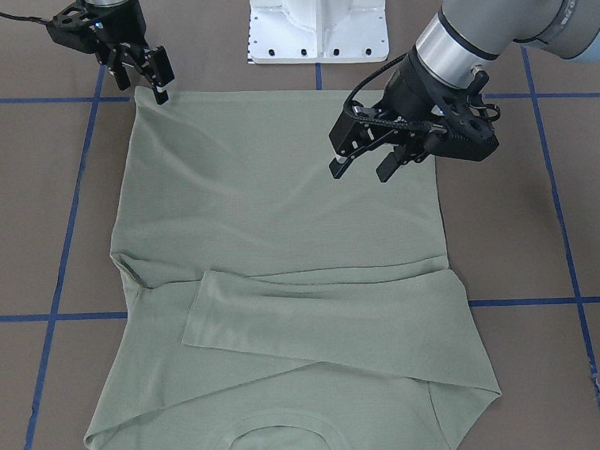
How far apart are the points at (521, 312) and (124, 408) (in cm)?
59.3
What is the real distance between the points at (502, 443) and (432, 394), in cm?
11.8
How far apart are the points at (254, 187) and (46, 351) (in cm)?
39.0
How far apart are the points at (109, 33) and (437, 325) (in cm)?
65.8
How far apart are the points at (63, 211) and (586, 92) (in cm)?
94.6
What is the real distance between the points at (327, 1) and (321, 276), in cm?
50.3
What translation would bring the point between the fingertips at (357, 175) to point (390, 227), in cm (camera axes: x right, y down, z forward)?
5.3, 6.3, 19.7
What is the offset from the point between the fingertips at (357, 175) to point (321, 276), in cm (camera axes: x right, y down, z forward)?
-5.6, 13.9, 15.5
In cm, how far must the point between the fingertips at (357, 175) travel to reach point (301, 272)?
22.5
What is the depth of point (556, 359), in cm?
81.5
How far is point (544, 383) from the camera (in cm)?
80.2
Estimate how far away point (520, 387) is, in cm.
80.0
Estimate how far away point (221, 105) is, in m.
0.978
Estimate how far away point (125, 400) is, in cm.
75.2
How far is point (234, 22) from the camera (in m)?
1.066
